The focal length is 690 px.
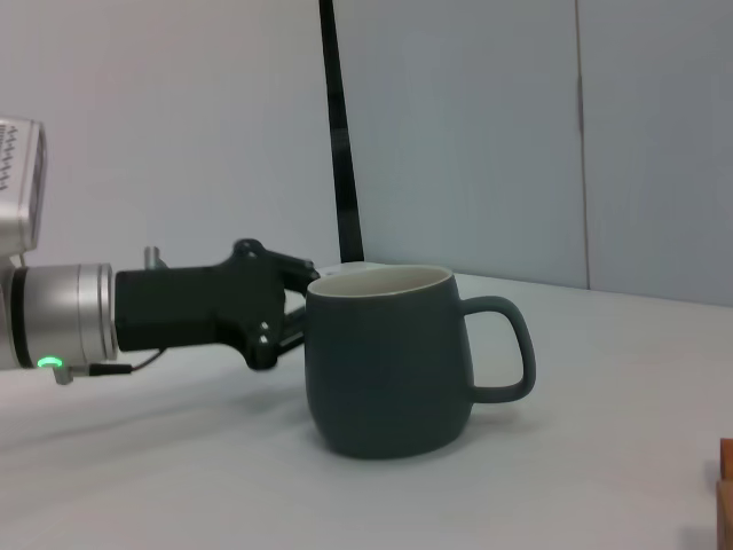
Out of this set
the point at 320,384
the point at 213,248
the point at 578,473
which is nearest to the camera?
the point at 578,473

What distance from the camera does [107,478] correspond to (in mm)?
375

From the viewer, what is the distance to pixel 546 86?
680mm

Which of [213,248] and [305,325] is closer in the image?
[305,325]

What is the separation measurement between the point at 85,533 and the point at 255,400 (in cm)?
16.2

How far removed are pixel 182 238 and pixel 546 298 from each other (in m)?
0.436

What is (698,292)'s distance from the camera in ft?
1.957

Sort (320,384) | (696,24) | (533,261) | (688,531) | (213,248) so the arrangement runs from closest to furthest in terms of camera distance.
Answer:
(688,531)
(320,384)
(696,24)
(533,261)
(213,248)

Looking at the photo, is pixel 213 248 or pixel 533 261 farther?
pixel 213 248

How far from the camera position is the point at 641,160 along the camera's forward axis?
61.4 cm

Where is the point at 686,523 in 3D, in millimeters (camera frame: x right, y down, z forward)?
(125, 99, 280)

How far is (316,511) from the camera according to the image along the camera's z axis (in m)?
0.318

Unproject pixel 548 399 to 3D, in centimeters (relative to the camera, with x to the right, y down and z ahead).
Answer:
(10.5, 7.4, 42.1)

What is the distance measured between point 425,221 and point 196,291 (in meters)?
0.518

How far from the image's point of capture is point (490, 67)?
73.4cm

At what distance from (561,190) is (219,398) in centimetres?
39.8

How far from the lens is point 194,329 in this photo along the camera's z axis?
386 mm

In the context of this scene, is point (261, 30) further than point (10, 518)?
Yes

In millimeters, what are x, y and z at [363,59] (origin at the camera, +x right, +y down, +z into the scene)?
(-14, -285, 910)

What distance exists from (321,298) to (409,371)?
0.199 feet

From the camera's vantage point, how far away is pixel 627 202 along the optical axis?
24.92 inches

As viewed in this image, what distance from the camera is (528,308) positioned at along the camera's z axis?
0.638 m

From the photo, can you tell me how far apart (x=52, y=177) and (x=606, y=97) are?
561mm
